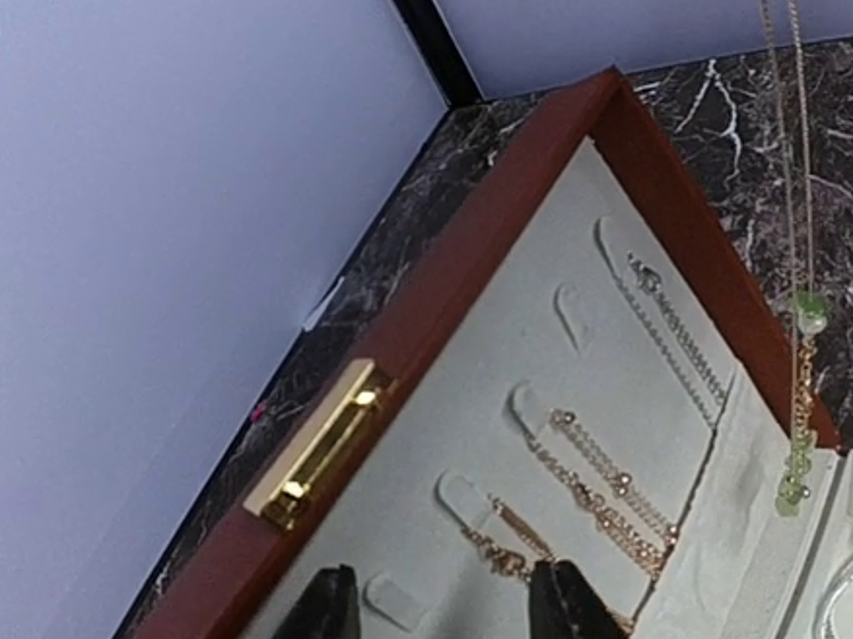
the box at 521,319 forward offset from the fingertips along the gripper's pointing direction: 69 millimetres
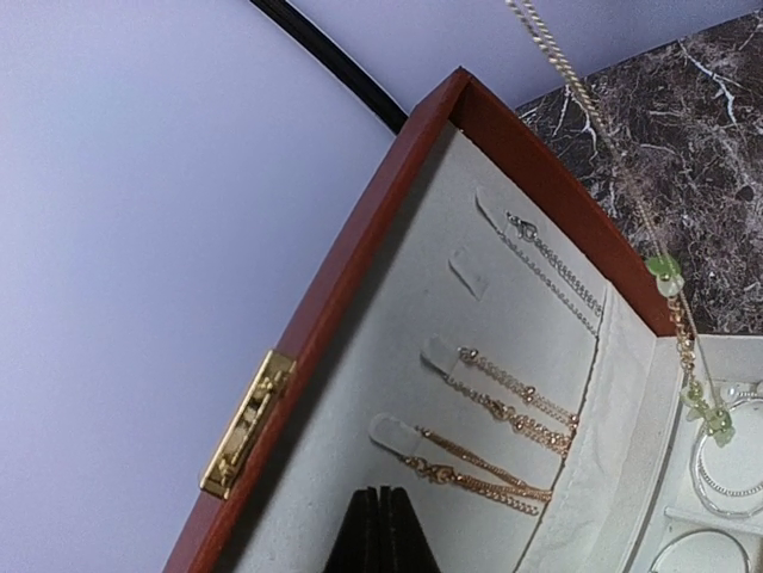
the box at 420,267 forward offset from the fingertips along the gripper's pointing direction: 42 millimetres
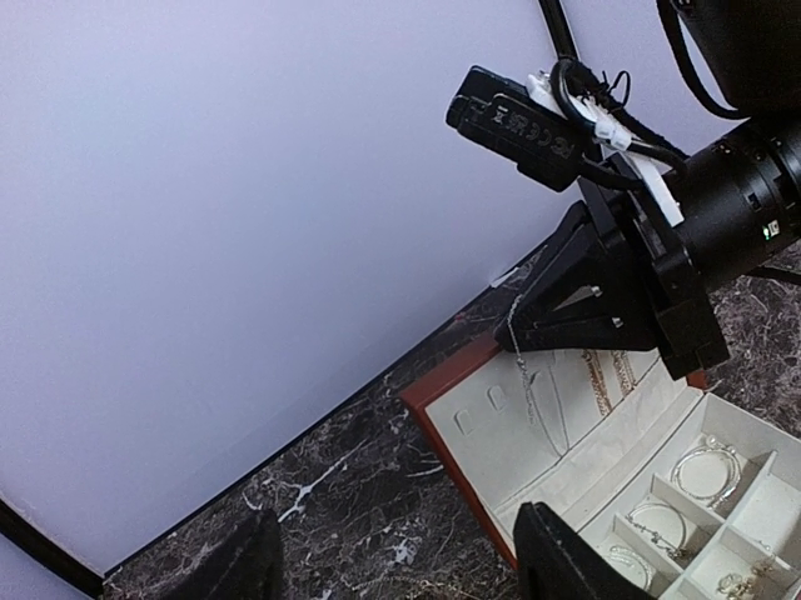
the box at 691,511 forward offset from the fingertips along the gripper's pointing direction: 110 millimetres
